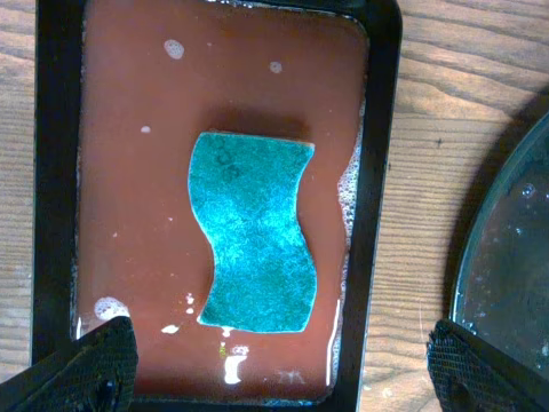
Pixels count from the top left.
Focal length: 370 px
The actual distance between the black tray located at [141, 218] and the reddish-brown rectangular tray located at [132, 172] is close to 1 inch.
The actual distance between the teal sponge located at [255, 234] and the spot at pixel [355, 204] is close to 3 inches.
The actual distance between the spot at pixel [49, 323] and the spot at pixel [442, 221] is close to 10 inches.
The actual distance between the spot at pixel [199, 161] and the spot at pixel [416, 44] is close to 6 inches.
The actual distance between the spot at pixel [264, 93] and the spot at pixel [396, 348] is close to 8 inches.
